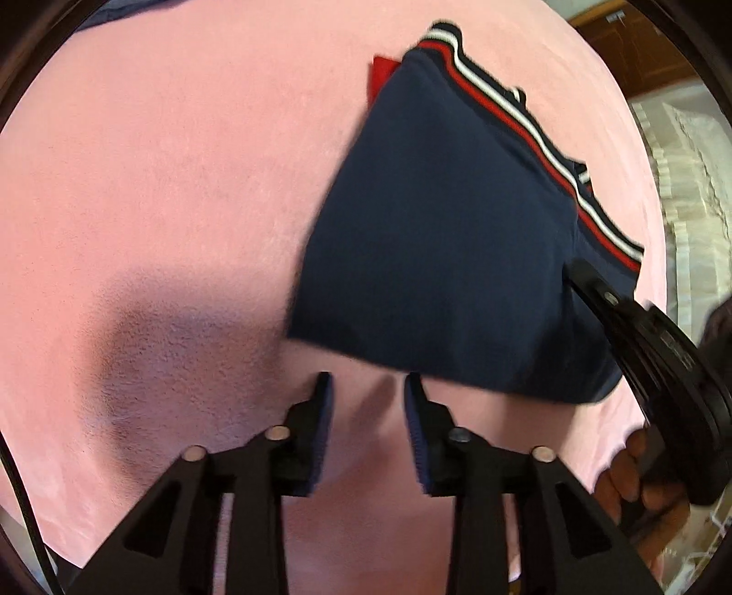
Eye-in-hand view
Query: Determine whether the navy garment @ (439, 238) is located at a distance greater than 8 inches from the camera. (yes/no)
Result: no
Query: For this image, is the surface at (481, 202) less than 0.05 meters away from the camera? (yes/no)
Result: no
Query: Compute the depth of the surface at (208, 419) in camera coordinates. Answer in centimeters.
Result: approx. 8.5 centimeters
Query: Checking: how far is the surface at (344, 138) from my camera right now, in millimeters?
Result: approx. 105 millimeters
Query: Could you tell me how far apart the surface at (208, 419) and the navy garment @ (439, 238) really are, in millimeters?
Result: approx. 118 millimeters
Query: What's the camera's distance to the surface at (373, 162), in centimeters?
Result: approx. 10.6 centimeters
